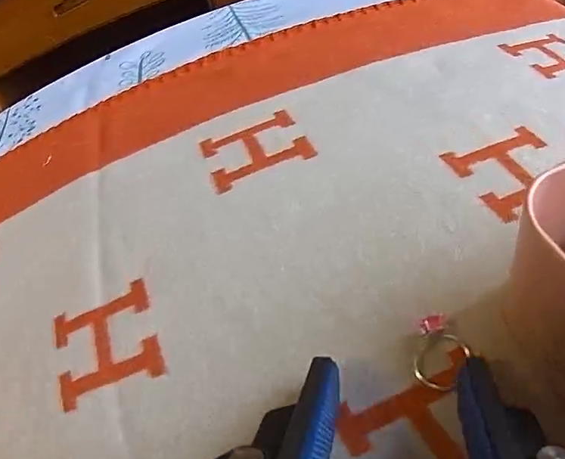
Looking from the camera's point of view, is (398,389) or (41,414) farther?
(41,414)

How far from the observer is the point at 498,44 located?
0.23 m

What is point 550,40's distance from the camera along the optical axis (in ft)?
0.75

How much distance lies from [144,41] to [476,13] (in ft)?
0.86

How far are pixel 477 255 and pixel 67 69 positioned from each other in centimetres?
94.0

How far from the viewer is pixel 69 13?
2.437 ft

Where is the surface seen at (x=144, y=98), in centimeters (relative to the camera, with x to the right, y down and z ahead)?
(-8.9, -8.0, 27.3)

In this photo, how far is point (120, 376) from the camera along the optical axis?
14.9 cm

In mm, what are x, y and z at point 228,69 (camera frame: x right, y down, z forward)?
(-36, -97, 271)

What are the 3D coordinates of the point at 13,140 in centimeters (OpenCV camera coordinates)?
(-20.6, -6.6, 30.1)

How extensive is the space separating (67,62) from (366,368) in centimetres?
93.2

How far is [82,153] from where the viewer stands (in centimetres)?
25.1

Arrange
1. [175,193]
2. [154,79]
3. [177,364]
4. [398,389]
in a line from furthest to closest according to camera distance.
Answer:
[154,79]
[175,193]
[177,364]
[398,389]

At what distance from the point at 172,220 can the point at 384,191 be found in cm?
8.9

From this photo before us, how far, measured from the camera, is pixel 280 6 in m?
0.33

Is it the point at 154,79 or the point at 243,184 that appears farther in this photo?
the point at 154,79

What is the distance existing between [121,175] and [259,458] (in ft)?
0.59

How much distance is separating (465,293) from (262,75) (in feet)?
0.58

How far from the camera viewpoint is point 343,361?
133 mm

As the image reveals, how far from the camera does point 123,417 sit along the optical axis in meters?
0.14

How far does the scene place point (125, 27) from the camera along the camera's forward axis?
31.90 inches

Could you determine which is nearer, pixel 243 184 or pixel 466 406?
pixel 466 406

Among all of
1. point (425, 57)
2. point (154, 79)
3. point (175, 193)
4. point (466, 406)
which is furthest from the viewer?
point (154, 79)
